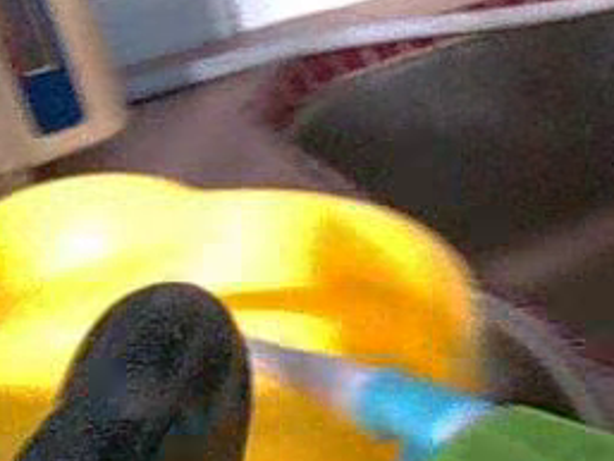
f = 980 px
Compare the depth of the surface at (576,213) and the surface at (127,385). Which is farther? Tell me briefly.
I think the surface at (576,213).
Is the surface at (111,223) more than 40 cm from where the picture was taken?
no
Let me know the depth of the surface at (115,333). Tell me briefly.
9.0 cm from the camera.
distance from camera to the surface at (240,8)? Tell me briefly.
Estimated at 49.3 cm.
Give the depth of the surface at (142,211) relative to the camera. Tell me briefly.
The surface at (142,211) sits about 18.2 cm away.
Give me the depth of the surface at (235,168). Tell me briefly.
34.9 cm, roughly.
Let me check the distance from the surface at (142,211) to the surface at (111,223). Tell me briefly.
Looks like 0.7 cm.
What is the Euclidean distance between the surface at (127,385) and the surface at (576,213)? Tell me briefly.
Straight line: 45.1 cm.
